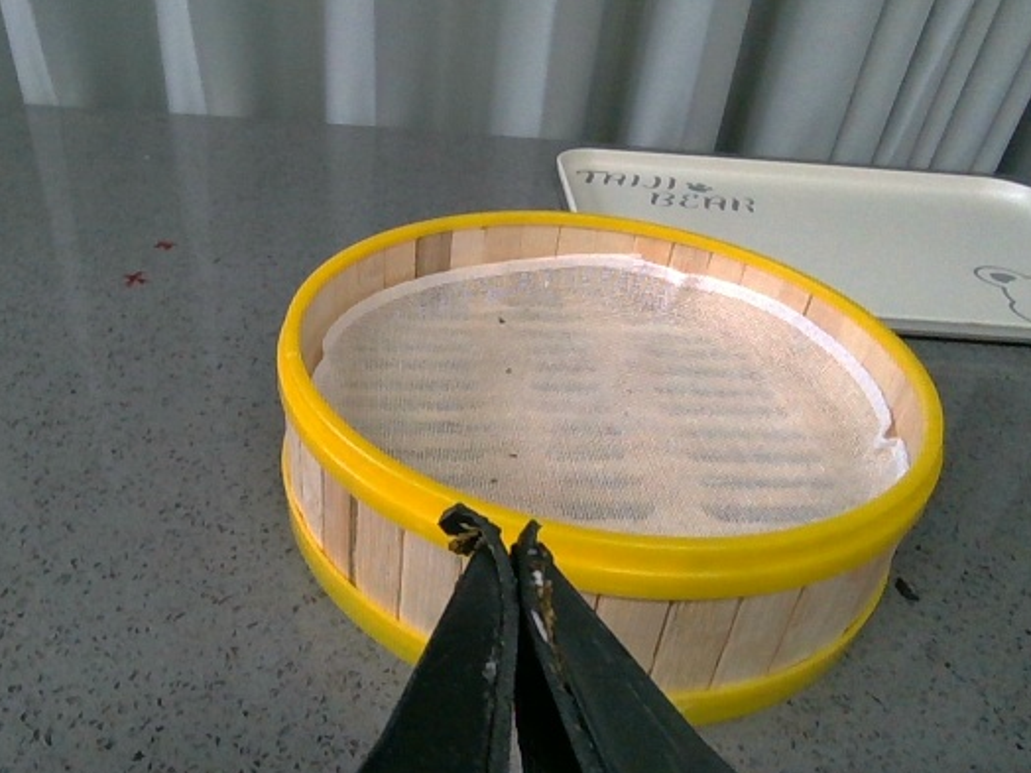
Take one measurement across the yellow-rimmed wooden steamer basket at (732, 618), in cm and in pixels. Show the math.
Real size ≈ 17.9 cm
Opposite edges: (279, 387), (912, 524)
Size in pixels = √((912 - 279)² + (524 - 387)²) = 648 px
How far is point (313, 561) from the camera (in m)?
0.252
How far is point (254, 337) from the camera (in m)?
0.383
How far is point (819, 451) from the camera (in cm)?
28.0
